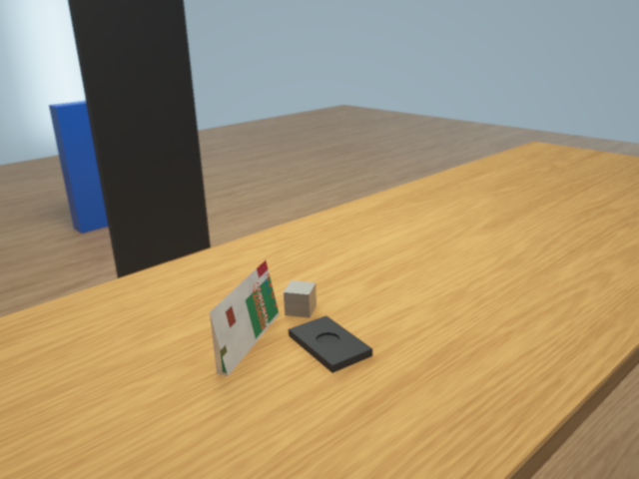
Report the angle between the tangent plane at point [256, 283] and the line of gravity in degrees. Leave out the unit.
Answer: 10
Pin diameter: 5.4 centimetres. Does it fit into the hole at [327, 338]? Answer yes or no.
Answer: no
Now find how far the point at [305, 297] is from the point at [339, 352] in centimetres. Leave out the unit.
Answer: 9.7
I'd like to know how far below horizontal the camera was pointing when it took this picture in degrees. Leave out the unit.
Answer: 22
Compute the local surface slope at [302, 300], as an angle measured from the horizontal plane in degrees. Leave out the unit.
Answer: 90
